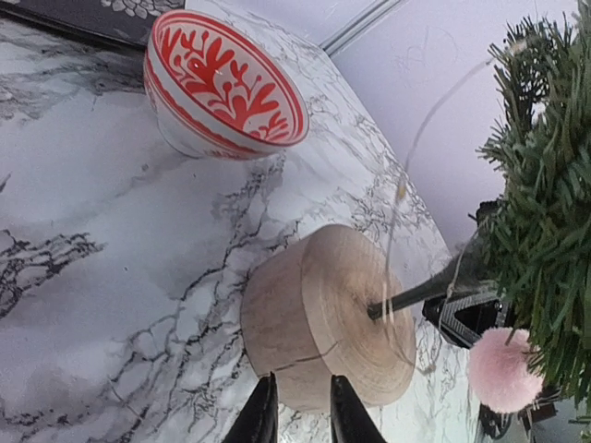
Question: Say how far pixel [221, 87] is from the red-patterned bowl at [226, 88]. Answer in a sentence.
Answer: distance from pixel [221, 87] to the red-patterned bowl at [226, 88] is roughly 0.4 cm

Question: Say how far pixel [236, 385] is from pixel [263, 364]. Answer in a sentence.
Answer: distance from pixel [236, 385] to pixel [263, 364] is roughly 1.8 cm

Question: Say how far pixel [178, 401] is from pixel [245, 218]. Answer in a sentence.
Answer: distance from pixel [178, 401] to pixel [245, 218] is roughly 12.0 cm

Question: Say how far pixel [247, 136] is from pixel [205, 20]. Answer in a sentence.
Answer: distance from pixel [247, 136] to pixel [205, 20] is roughly 10.8 cm

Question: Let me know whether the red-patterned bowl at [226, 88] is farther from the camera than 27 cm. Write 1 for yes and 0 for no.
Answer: 0

